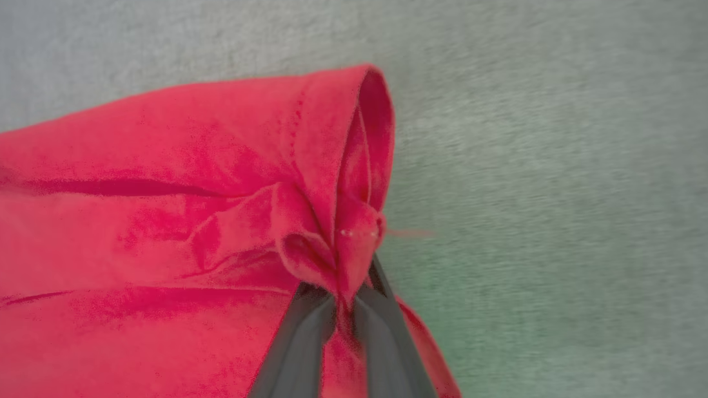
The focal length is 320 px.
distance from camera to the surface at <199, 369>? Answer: 12.4 cm
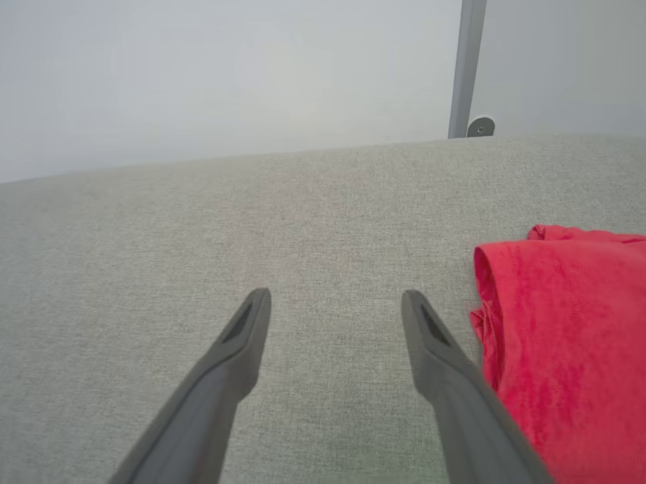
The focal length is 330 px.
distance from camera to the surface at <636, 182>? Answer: 26.2 cm
